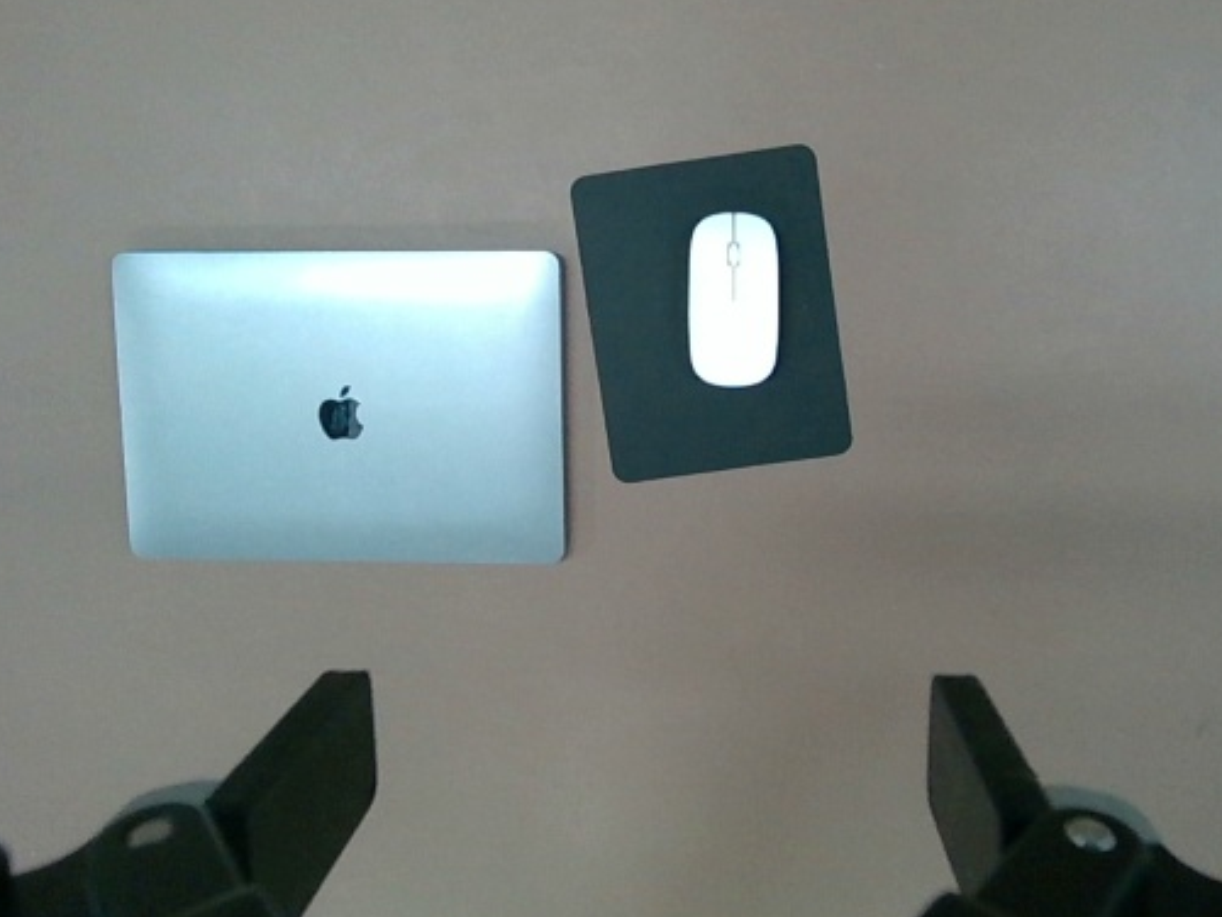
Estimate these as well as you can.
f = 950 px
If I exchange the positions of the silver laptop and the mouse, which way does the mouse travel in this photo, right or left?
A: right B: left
B
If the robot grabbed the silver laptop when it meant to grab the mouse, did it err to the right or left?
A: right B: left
B
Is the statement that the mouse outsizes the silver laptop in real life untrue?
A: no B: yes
B
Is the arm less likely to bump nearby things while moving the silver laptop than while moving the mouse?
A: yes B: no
B
